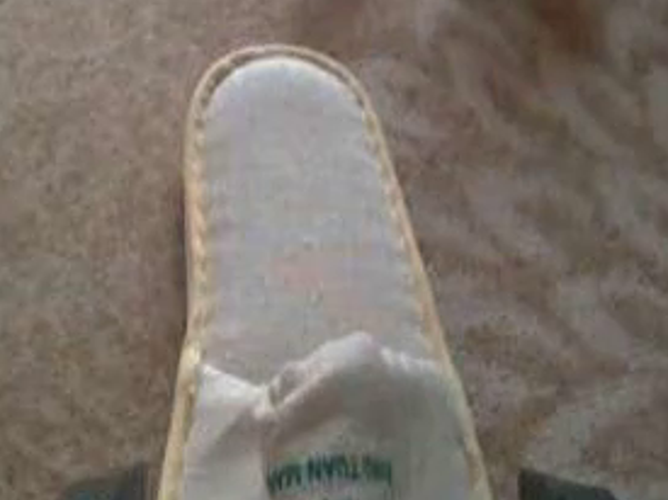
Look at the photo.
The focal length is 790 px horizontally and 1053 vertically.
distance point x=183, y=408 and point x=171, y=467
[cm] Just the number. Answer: 1.6
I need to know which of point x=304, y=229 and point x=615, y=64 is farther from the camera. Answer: point x=615, y=64
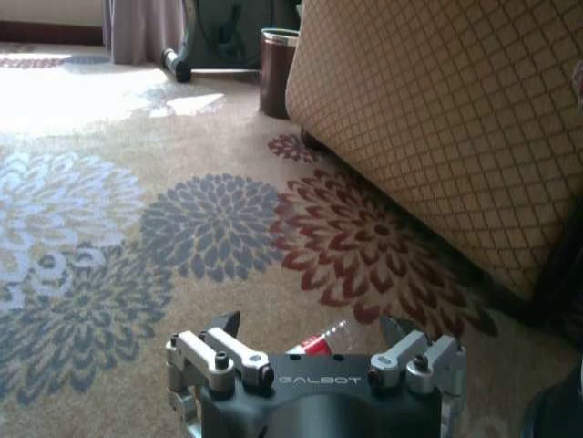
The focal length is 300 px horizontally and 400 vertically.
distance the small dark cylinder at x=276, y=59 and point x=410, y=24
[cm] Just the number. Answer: 65.5
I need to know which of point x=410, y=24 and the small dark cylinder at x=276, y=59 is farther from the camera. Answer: small dark cylinder at x=276, y=59
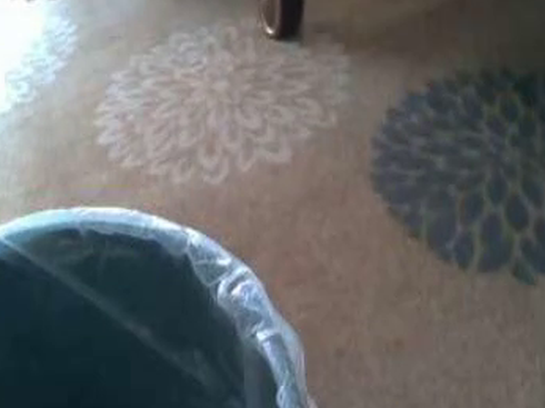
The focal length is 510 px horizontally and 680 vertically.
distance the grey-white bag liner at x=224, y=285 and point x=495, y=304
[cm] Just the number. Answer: 40.4
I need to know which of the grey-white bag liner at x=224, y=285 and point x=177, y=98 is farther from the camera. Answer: point x=177, y=98
